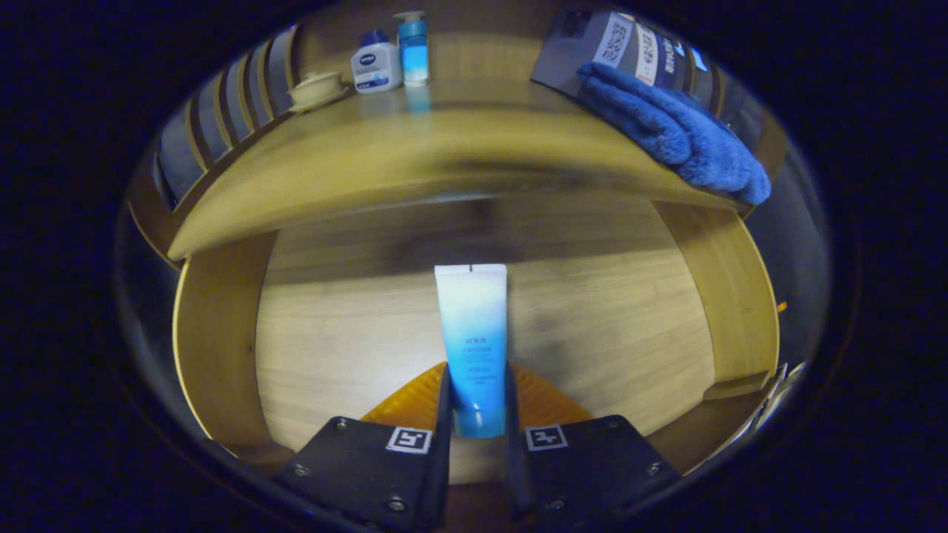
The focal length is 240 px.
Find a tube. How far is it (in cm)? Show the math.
Position in the image: (482, 391)
Edge pixels: (446, 351), (506, 351)
Span in the image = 506 - 446 = 60 px
Actual span: about 3.3 cm
Depth = focal length * actual span / span in the image = 240 * 3.3 / 60 = 13.2 cm
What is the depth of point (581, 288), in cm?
19.4
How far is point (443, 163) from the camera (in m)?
0.101
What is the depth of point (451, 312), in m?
0.129
